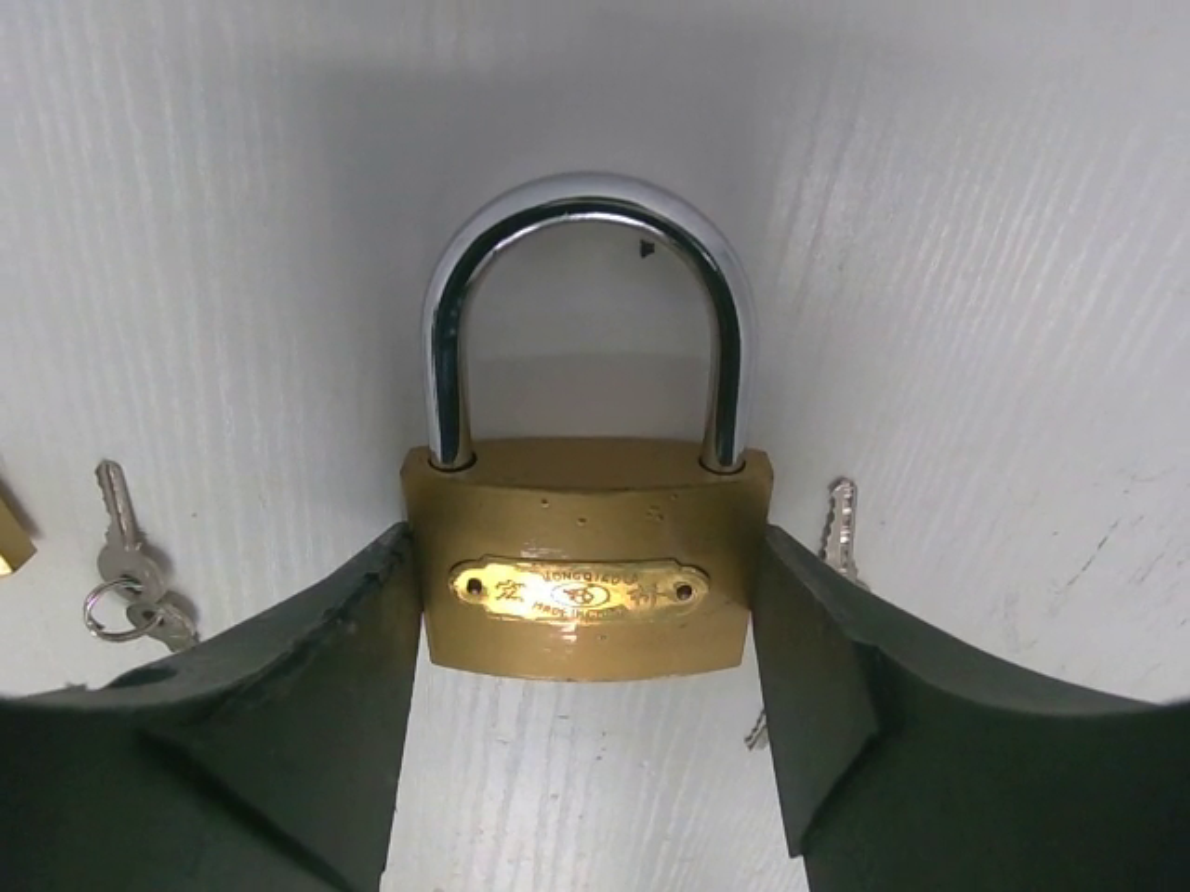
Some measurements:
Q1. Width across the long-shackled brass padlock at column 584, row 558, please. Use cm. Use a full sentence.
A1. A grasp on the long-shackled brass padlock at column 584, row 558 requires a jaw opening of about 5.5cm.

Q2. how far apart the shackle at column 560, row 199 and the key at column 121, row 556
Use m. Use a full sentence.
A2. The distance of the shackle at column 560, row 199 from the key at column 121, row 556 is about 0.119m.

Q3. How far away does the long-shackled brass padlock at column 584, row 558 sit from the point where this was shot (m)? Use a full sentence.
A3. The depth of the long-shackled brass padlock at column 584, row 558 is 0.131m.

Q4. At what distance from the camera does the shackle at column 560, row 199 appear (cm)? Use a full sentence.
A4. The estimated depth of the shackle at column 560, row 199 from the camera is 10.9cm.

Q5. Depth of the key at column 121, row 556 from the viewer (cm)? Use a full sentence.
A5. In this image, the depth of the key at column 121, row 556 is roughly 15.0cm.

